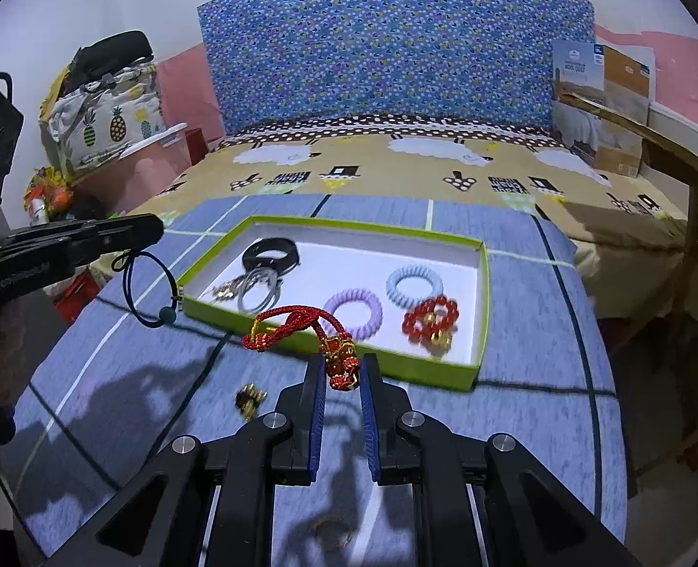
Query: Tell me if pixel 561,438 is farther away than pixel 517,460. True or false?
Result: True
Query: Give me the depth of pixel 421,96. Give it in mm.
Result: 1128
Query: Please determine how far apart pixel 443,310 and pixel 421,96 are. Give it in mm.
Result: 1278
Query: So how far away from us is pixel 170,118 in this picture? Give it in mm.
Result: 1288
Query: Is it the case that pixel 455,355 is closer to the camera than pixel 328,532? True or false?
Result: False
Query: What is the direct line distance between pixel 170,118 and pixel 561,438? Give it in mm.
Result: 1949
